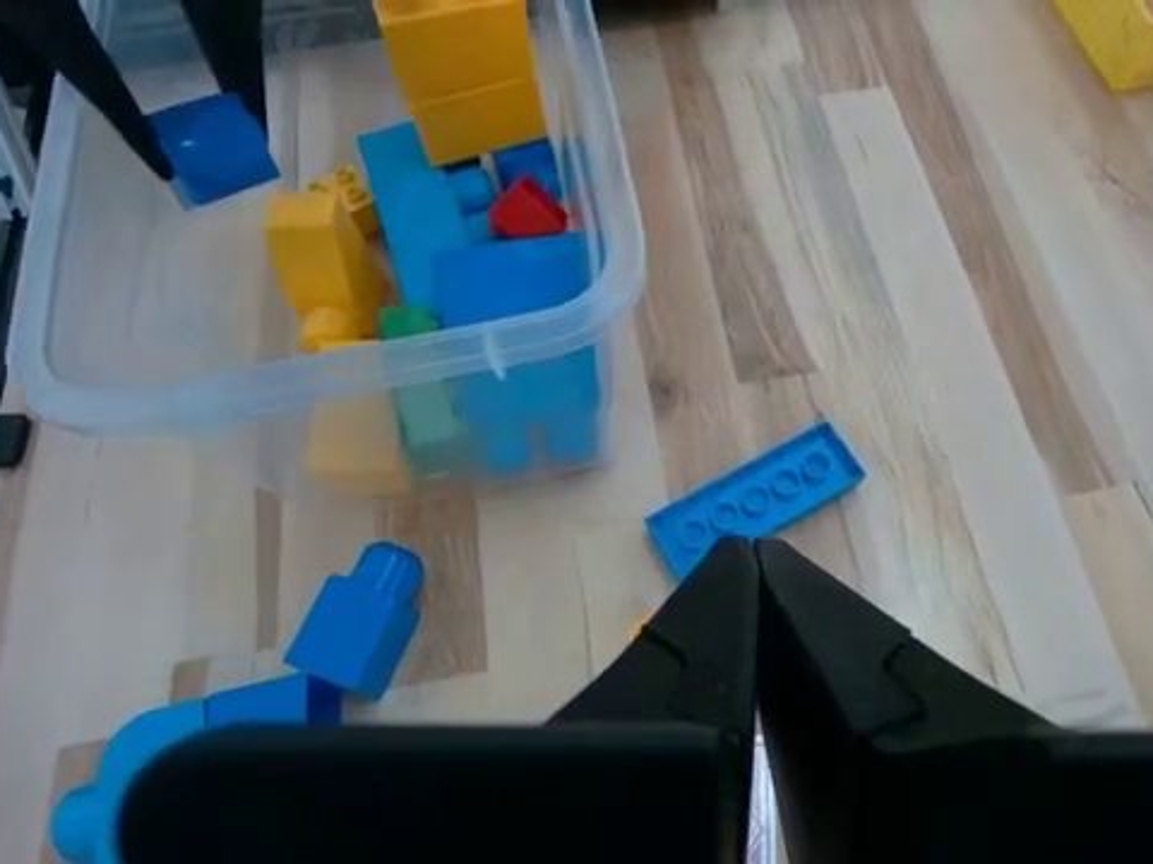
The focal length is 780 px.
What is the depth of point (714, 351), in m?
0.393
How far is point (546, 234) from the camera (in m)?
0.347
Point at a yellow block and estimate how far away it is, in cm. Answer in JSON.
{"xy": [457, 39], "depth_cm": 34.6}
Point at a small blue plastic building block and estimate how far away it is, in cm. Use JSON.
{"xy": [805, 471], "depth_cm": 35.1}
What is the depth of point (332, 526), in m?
0.357
